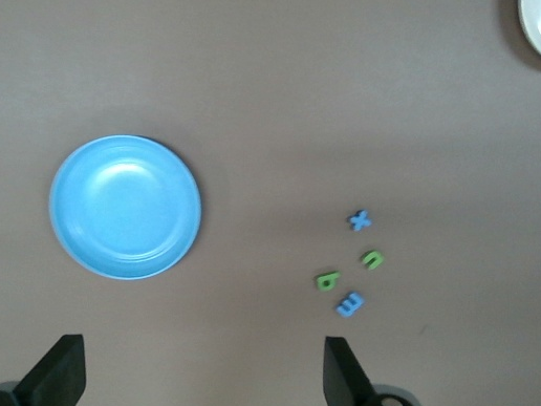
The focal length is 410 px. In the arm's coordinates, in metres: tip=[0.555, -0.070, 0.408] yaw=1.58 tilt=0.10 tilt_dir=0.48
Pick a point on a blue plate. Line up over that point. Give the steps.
Blue plate: pixel (125, 200)
Going straight down, the gripper lands at: (209, 199)
Gap right in the picture ≈ -0.117 m
Gap up in the picture ≈ 0.002 m
Picture right, in the arm's axes = (cos(yaw), sin(yaw)) = (cos(1.58), sin(1.58)) = (-0.009, 1.000)
Picture up, in the arm's axes = (-sin(yaw), cos(yaw)) = (-1.000, -0.009)
Move = gap right × picture right + gap up × picture up = -0.117 × (-0.009, 1.000) + 0.002 × (-1.000, -0.009) = (-0.001, -0.117) m
Target = tip + move = (0.555, -0.070) + (-0.001, -0.117) = (0.554, -0.187) m
Length of the move = √((-0.001)² + (-0.117)²) = 0.117 m
Lined up before the move (within 0.02 m)? 0.117 ≥ 0.02, so no
